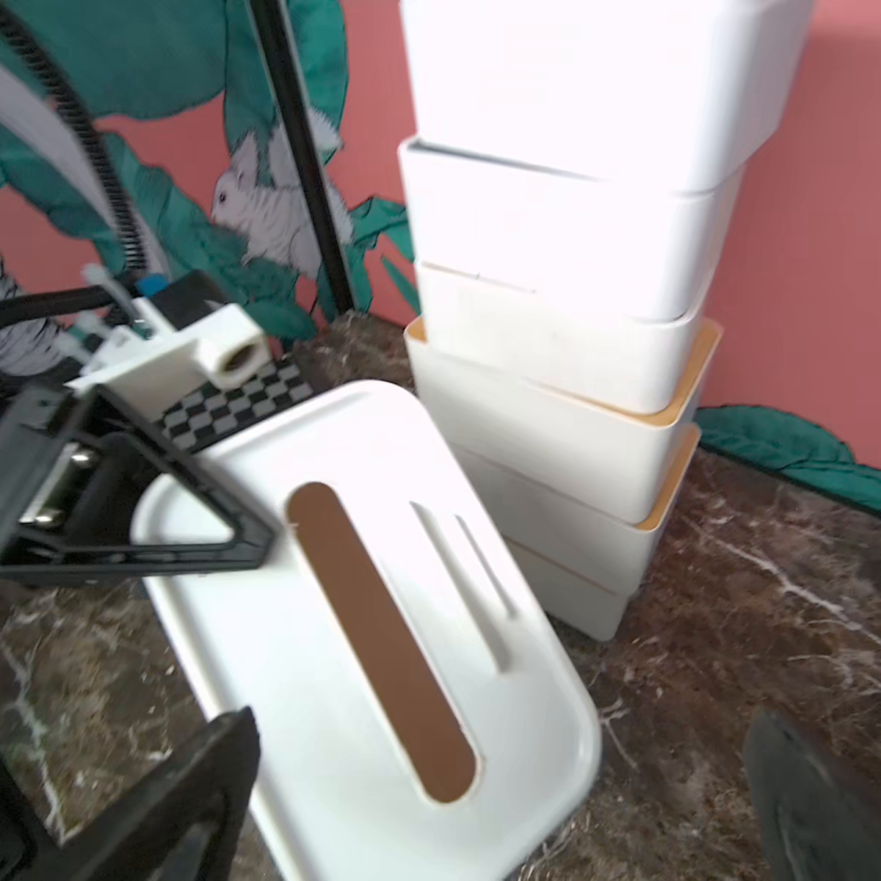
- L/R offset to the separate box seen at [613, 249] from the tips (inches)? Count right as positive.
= 2.2
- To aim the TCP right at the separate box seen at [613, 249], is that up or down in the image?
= up
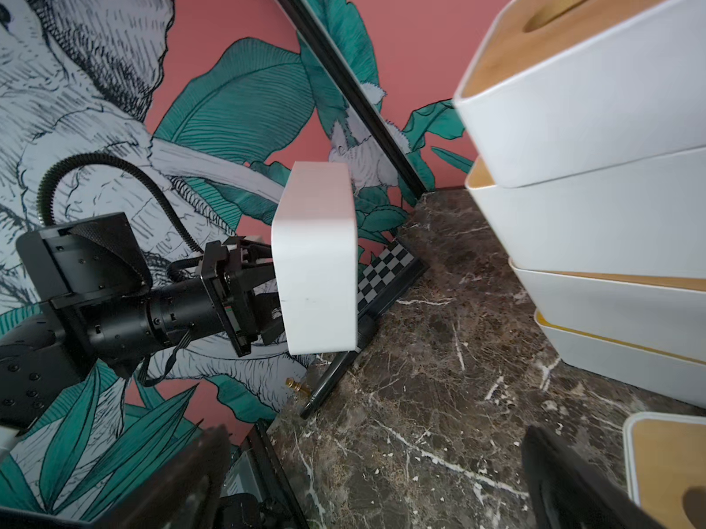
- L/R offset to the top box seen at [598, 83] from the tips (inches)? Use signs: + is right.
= 3.6
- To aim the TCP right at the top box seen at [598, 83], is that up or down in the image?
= up
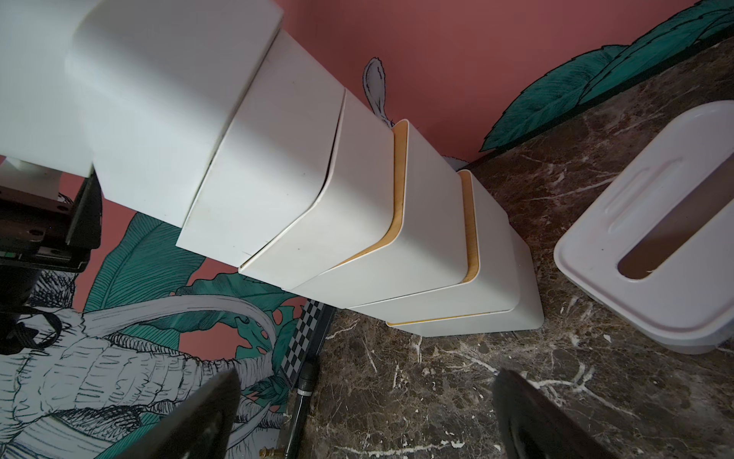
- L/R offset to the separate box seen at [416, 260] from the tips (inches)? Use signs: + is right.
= 1.7
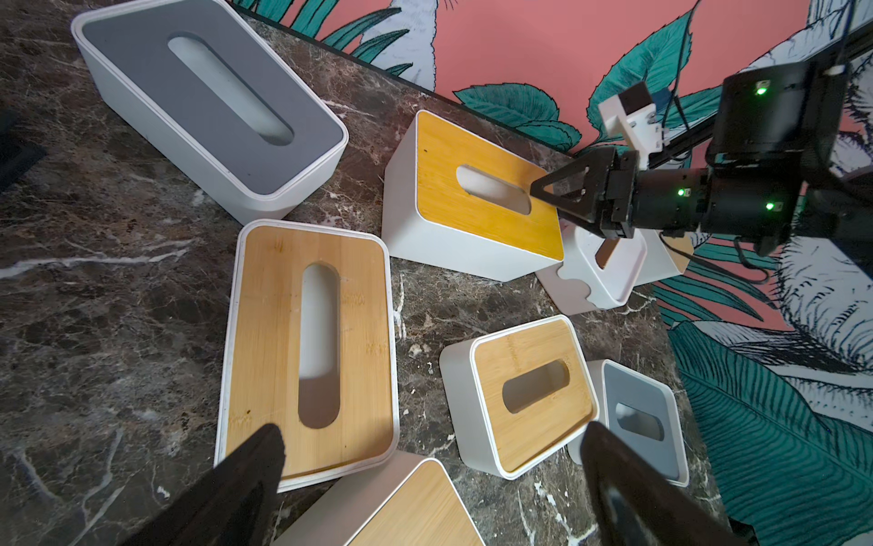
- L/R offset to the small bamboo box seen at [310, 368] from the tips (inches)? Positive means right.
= -3.6
